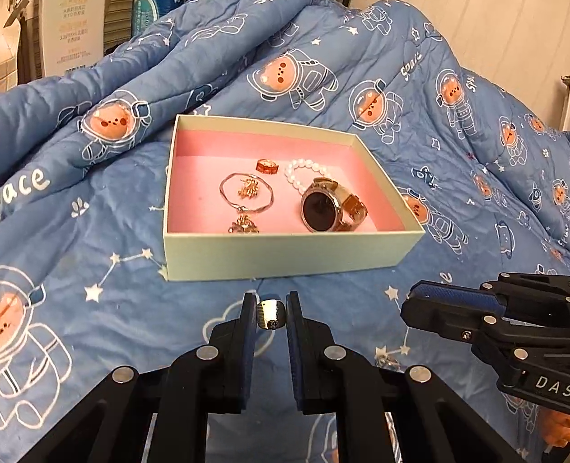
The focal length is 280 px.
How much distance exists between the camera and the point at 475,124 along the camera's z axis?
41.4 centimetres

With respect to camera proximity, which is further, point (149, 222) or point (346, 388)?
point (149, 222)

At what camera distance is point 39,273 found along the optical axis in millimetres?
129

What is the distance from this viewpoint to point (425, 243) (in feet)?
0.904

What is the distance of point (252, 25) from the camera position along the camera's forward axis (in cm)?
27.0

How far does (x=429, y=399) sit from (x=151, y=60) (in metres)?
0.387

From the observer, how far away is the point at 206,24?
30.7cm

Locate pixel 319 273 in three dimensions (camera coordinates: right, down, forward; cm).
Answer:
(2.7, 3.3, 21.3)

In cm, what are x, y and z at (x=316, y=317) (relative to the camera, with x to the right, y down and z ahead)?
(2.2, 6.0, 18.6)

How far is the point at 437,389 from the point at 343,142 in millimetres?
288

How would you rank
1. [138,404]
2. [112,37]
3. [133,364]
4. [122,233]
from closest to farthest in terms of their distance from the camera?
[138,404], [133,364], [122,233], [112,37]

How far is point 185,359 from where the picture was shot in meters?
0.075

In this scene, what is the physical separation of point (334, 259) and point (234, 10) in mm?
385

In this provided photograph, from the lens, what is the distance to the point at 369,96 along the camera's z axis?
1.144ft

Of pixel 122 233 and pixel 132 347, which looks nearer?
pixel 132 347

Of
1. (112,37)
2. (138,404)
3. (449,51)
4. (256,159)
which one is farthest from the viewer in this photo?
(112,37)

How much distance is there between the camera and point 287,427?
12.8 centimetres

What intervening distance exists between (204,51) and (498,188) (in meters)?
0.604

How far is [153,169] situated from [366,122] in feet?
0.952

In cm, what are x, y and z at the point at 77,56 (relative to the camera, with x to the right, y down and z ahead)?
(-35.2, -30.1, 30.2)

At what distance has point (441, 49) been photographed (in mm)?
354

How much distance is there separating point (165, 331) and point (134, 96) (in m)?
0.219

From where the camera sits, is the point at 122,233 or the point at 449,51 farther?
the point at 449,51
